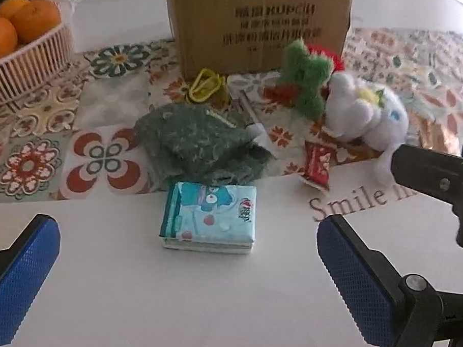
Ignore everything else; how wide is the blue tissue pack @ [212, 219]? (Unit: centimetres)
about 6.8 centimetres

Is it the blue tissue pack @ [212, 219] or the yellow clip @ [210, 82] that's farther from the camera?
the yellow clip

